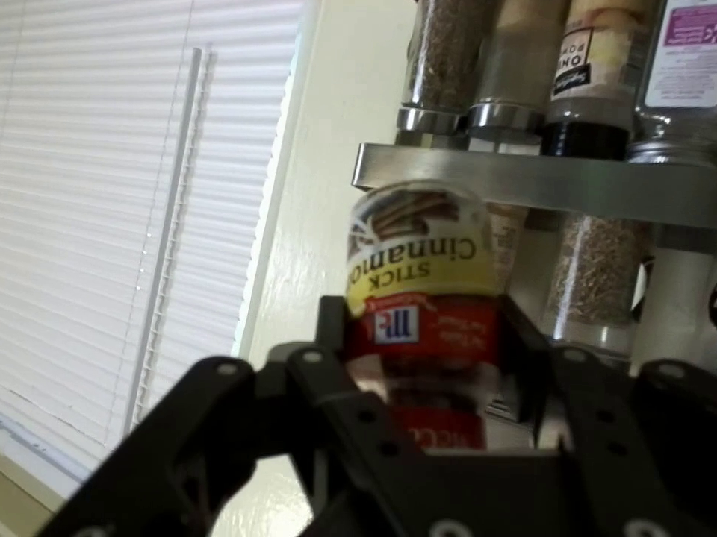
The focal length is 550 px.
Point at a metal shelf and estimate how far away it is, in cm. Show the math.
Position in the image: (576, 186)
Endpoints: (568, 211), (572, 159)
Apparent size = √((572 - 568)² + (211 - 159)²) = 52 px
Real size ≈ 2.4 cm
Distance = focal length × real size / apparent size = 550 × 2.4 / 52 = 25.4 cm
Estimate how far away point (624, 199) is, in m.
0.233
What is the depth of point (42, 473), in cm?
70.2
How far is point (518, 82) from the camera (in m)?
0.304
